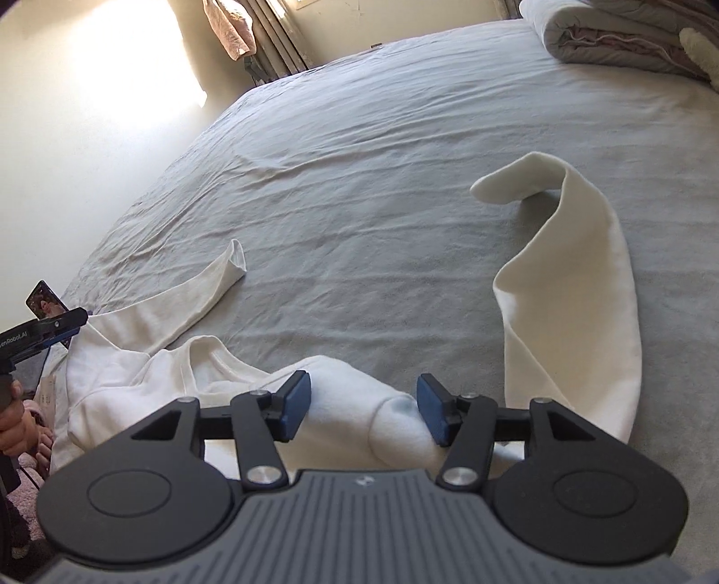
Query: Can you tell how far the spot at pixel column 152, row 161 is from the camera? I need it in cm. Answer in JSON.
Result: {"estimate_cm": 160.0}
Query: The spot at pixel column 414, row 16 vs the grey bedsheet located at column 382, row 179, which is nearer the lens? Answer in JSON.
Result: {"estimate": "grey bedsheet located at column 382, row 179"}
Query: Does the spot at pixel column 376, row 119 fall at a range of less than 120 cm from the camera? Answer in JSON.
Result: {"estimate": true}
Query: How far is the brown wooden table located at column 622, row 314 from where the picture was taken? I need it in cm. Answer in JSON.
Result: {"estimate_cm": null}
